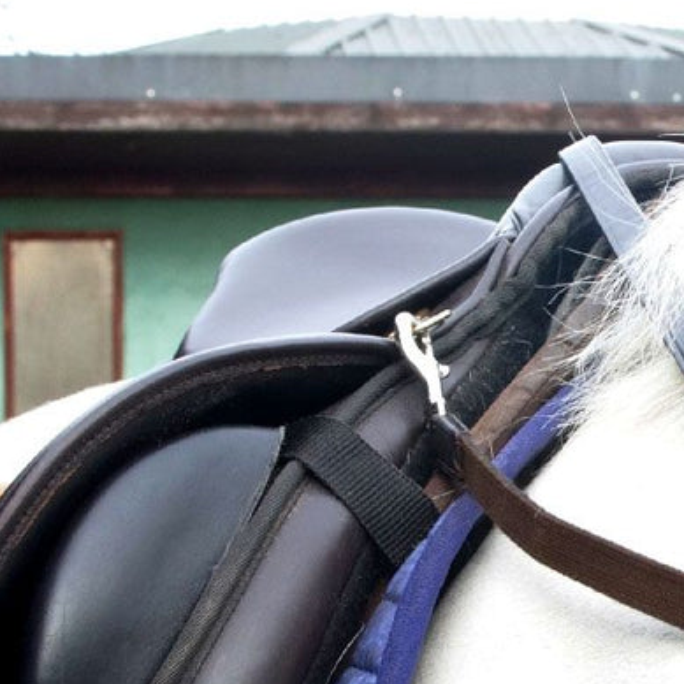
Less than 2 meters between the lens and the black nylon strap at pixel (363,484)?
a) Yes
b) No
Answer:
a) Yes
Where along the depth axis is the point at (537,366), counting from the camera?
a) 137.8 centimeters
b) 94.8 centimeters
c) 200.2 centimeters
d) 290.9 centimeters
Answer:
b) 94.8 centimeters
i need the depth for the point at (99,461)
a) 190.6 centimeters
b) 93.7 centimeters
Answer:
b) 93.7 centimeters
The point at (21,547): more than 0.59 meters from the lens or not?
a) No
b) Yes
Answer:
b) Yes
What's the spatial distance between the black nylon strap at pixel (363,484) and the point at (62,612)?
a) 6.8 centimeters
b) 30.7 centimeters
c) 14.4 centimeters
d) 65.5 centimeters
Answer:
c) 14.4 centimeters
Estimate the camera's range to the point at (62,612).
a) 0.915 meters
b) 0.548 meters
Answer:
a) 0.915 meters
